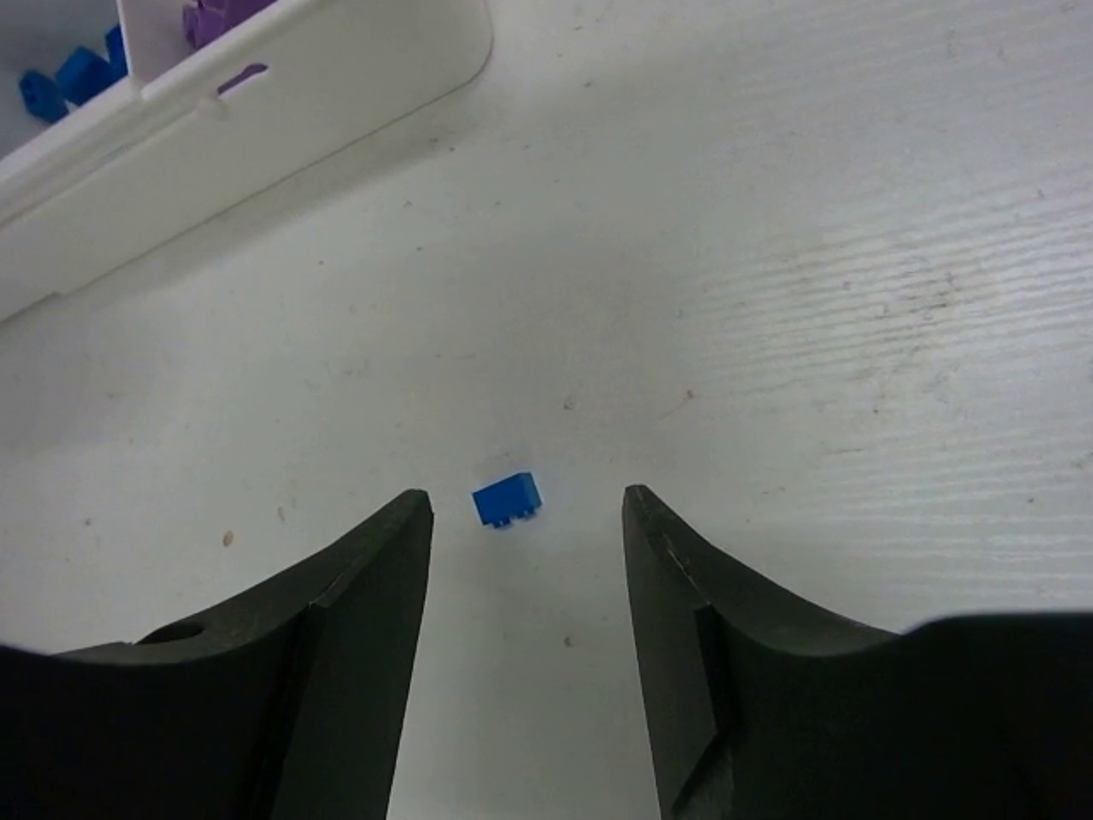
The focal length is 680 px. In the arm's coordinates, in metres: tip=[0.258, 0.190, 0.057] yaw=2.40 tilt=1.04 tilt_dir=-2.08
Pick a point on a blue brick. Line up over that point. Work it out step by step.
Blue brick: at (509, 499)
Where the gripper would land: (581, 500)
Gap right in the picture ≈ -0.018 m
Gap up in the picture ≈ 0.001 m
Picture right, in the arm's axes = (cos(yaw), sin(yaw)) = (cos(2.40), sin(2.40)) = (-0.737, 0.675)
Picture up, in the arm's axes = (-sin(yaw), cos(yaw)) = (-0.675, -0.737)
Move = gap right * picture right + gap up * picture up = -0.018 * (-0.737, 0.675) + 0.001 * (-0.675, -0.737) = (0.013, -0.013) m
Target = tip + move = (0.258, 0.190) + (0.013, -0.013) = (0.271, 0.177) m
Distance to move = sqrt(0.013^2 + (-0.013)^2) = 0.018 m
Lined up before the move (within 0.02 m)? 0.018 < 0.02, so yes
